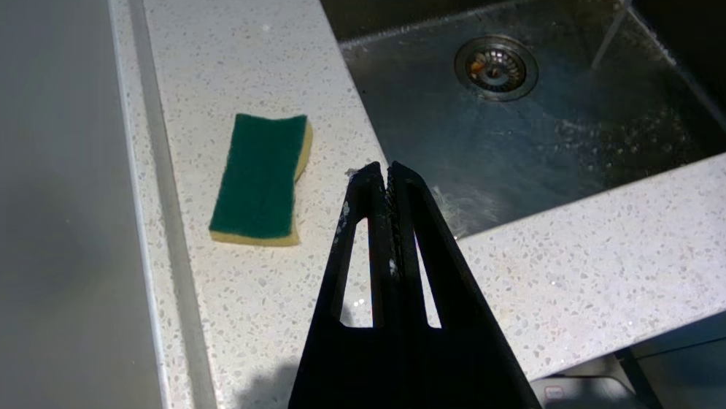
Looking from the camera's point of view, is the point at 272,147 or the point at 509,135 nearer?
the point at 272,147

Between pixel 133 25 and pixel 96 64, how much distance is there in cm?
7.5

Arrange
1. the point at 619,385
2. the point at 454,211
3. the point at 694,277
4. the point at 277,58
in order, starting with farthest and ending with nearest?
the point at 619,385, the point at 454,211, the point at 277,58, the point at 694,277

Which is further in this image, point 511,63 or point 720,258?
point 511,63

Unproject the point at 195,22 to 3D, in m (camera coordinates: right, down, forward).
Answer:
(-0.166, -0.179, 0.454)

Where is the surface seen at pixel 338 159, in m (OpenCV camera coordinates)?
(-0.020, -0.036, 0.377)

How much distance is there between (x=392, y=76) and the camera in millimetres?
677

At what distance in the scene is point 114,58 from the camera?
382mm

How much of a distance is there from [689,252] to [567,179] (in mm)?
279

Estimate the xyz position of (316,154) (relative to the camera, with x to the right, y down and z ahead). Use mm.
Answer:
(-39, -40, 381)

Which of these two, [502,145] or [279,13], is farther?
[502,145]

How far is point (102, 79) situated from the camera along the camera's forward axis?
1.158ft

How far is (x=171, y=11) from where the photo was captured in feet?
1.51

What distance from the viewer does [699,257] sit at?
325 millimetres

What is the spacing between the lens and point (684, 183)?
1.155 ft

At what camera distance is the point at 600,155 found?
0.61m

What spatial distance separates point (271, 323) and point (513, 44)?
57.0 centimetres

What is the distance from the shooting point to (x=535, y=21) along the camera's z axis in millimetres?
713

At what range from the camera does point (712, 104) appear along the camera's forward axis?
0.63 m

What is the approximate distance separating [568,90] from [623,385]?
1.894ft

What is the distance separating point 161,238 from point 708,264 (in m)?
0.36

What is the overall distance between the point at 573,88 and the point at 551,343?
1.532 feet

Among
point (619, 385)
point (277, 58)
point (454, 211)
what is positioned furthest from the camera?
point (619, 385)
